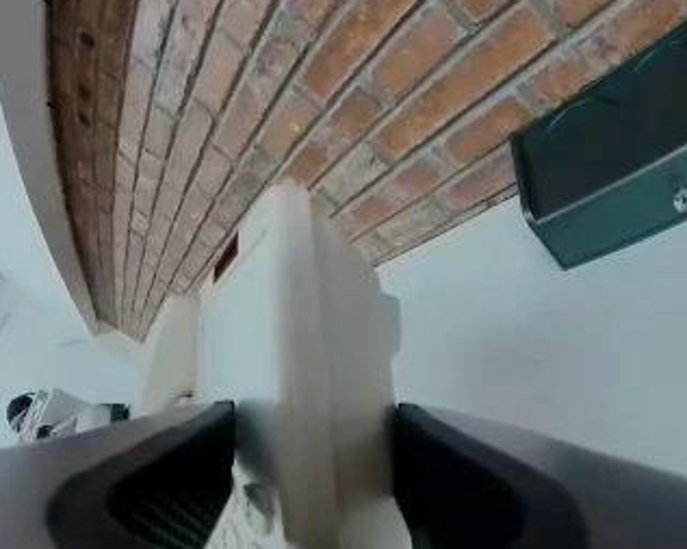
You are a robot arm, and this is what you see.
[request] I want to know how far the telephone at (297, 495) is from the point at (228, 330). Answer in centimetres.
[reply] 5.8 cm.
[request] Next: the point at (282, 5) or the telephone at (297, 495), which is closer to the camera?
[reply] The telephone at (297, 495).
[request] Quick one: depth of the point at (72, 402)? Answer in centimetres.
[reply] 19.8 cm.
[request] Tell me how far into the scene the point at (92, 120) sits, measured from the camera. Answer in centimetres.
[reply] 49.7 cm.
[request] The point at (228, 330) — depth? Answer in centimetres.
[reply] 10.9 cm.
